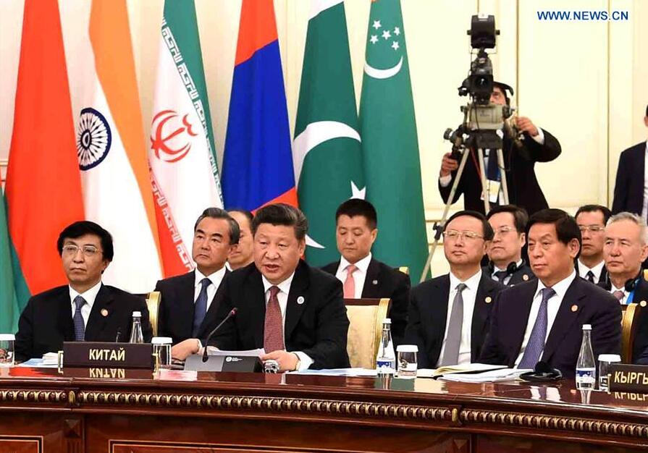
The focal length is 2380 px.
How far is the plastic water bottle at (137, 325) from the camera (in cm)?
777.1
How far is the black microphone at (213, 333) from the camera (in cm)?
731.6
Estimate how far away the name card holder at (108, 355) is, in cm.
693.0
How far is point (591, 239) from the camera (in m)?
11.445
